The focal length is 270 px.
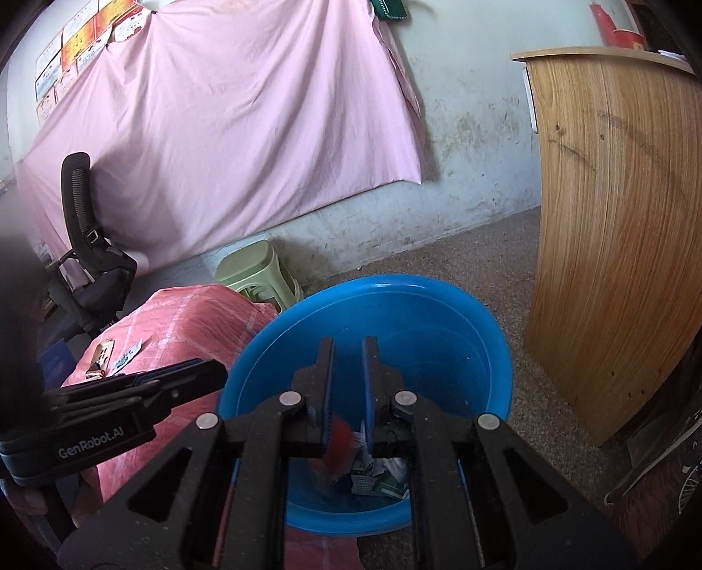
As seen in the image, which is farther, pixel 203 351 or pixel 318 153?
pixel 318 153

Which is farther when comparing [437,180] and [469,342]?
[437,180]

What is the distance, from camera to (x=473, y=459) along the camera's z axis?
56mm

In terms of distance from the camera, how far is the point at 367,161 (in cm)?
96.1

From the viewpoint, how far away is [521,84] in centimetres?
83.5

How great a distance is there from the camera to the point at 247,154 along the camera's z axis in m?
0.860

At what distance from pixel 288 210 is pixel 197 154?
17.18 inches

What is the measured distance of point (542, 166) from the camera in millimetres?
360

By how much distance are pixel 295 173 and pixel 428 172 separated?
55.4 cm

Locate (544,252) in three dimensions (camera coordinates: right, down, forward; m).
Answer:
(0.410, -0.056, 0.445)

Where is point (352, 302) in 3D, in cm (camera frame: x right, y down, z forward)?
(0.7, 2.7, 32.0)

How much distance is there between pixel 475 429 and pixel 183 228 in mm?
1165

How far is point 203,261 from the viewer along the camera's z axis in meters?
1.086

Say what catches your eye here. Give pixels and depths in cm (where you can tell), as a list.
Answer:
- black office chair [84, 246]
- crumpled trash [377, 474]: 31.1 cm
- blurred red wrapper [338, 443]

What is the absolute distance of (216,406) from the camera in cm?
22.3

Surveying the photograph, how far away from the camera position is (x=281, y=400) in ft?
0.251

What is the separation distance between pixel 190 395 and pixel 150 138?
1125 mm

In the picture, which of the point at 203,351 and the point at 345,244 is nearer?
the point at 203,351
